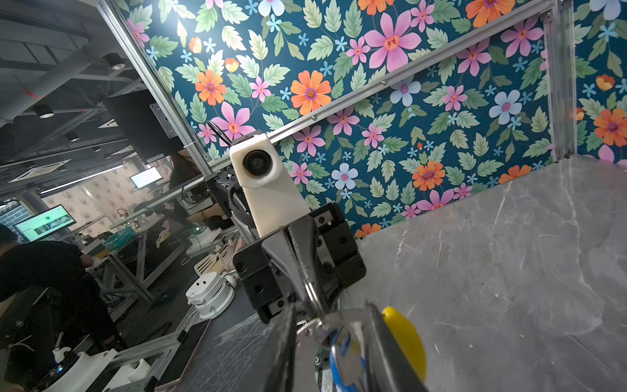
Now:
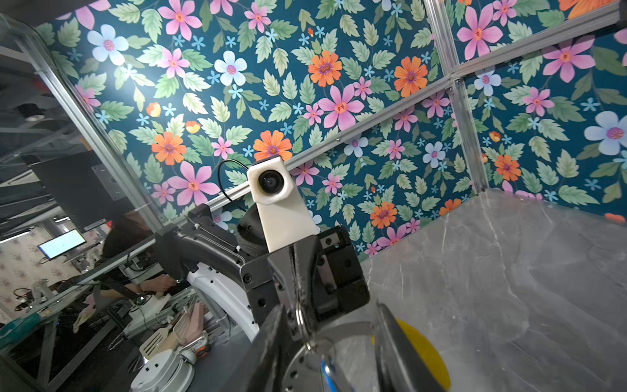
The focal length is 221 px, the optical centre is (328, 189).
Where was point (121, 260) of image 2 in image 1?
[177, 192]
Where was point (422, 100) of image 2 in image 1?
[501, 31]
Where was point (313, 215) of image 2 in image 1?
[350, 168]
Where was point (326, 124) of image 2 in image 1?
[372, 64]
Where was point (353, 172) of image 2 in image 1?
[398, 124]
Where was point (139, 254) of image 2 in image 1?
[192, 189]
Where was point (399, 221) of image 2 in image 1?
[447, 185]
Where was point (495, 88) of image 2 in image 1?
[622, 6]
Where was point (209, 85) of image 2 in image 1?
[246, 16]
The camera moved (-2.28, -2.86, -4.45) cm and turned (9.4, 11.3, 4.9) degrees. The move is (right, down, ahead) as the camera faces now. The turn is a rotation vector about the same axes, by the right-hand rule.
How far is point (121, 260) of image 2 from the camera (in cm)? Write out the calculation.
In image 1: (177, 192)
Lens distortion: small
With the camera's turn undone = (177, 192) rotated by (-9.4, -11.3, -4.9) degrees = (100, 251)
Shift in x = 100 - 121 = -21 px
Pixels from centre = 100 - 328 = -228 px
Depth = (focal length · move right - pixels from centre · move ahead) / shift = (221 · (-2.28) - (-228) · (-4.45)) / (-21) = (-503.88 - 1014.6) / (-21) = -1518.48 / (-21) = 72.3 cm
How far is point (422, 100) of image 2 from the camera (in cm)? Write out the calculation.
In image 1: (501, 31)
Lens distortion: small, but non-square pixels can throw off triangulation
Depth ≈ 75.3 cm
